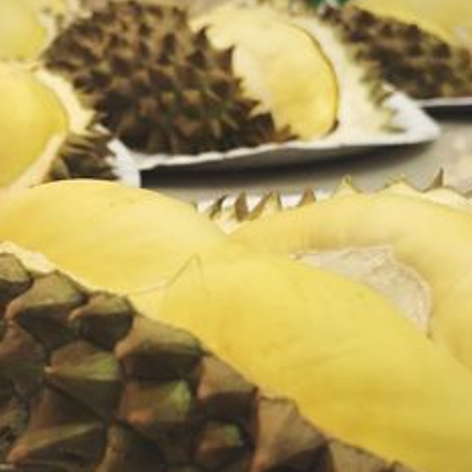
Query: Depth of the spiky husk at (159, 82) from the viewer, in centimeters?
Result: 85.6cm
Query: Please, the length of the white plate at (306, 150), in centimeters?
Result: 18.7cm
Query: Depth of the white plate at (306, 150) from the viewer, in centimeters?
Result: 84.4cm
